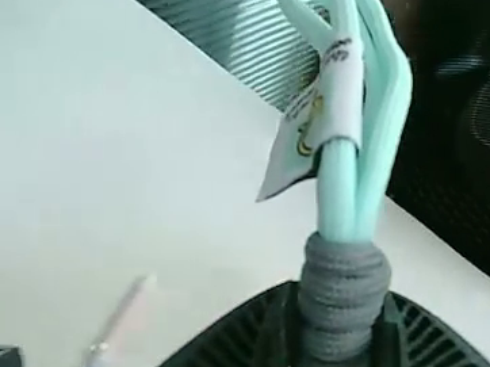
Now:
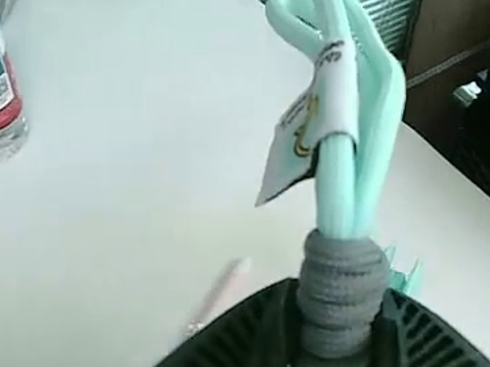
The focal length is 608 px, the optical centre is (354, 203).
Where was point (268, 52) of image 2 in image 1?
[178, 70]
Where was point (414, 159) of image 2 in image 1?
hidden
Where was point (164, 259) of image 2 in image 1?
[72, 280]
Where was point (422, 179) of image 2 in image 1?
hidden
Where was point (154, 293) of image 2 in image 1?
[62, 315]
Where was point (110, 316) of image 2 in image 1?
[14, 341]
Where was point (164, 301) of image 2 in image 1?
[73, 322]
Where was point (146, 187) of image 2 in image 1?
[51, 208]
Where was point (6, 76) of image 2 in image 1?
out of view
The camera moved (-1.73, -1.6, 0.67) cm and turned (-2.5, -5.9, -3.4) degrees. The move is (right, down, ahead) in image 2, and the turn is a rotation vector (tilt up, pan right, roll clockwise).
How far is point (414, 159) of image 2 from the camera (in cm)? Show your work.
In image 1: hidden, so can't triangulate
Depth by eye ≈ 55.5 cm
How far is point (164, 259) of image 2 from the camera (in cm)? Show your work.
In image 1: (72, 280)
Lens distortion: small
Without the rotation = (72, 280) rotated by (2.5, 5.9, 3.4) degrees = (143, 236)
Parallax in y = 236 − 259 = -23 px
Pixels from centre = 236 − 203 = 33 px
Depth = (focal length × move down − pixels from centre × move ahead) / parallax = (608 × (-1.6) − 33 × 0.67) / (-23) = (-972.8 − 22.11) / (-23) = -994.91 / (-23) = 43.3 cm
